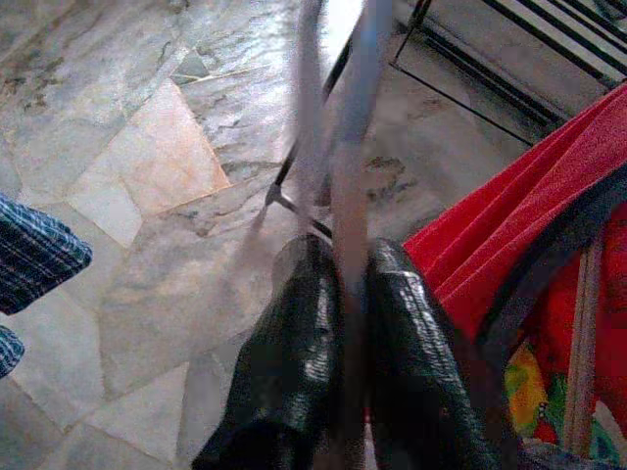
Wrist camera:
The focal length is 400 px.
Of the point at column 341, row 435 and the point at column 73, row 258, which one is farther from the camera? Answer: The point at column 73, row 258 is the more distant one.
Estimate the distance that separates the point at column 419, row 113 and the point at column 73, row 258. Round it. Answer: The distance is about 0.95 meters.
What's the camera's distance to the point at column 416, row 221? Round it. Answer: It's roughly 0.95 meters from the lens.
is the point at column 34, row 262 nearer to camera compared to the point at column 249, row 44
Answer yes or no. Answer: Yes.
What's the distance to the point at column 27, row 127 from the camera position? Round it. Answer: Approximately 0.83 meters.
